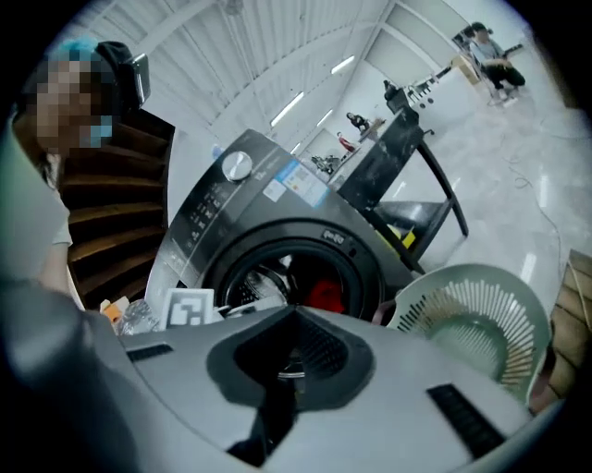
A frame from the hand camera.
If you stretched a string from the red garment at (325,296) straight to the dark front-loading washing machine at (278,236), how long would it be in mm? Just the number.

272

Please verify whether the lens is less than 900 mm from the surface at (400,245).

yes

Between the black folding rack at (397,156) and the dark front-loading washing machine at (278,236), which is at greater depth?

black folding rack

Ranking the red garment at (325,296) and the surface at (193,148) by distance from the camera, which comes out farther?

surface at (193,148)

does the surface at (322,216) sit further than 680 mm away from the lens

no

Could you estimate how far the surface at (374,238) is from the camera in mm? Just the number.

334

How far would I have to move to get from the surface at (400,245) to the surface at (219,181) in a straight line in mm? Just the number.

684

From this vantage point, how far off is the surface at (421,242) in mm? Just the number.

563

